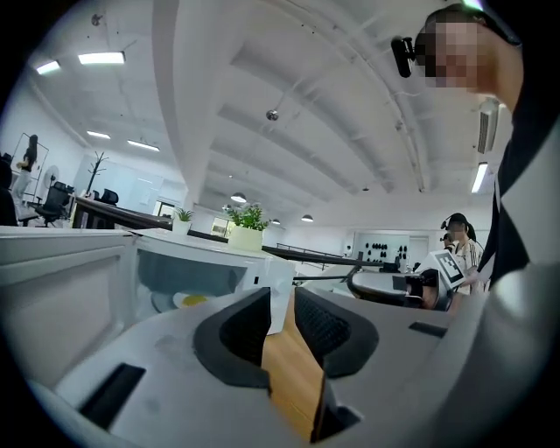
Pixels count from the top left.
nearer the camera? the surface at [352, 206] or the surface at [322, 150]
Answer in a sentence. Between the surface at [322, 150] and the surface at [352, 206], the nearer to the camera turns out to be the surface at [322, 150].
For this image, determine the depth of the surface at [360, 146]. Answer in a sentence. The distance between the camera and the surface at [360, 146] comes out to 274 cm.
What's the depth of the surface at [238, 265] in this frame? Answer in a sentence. From where the picture was taken, the surface at [238, 265] is about 33 cm away.
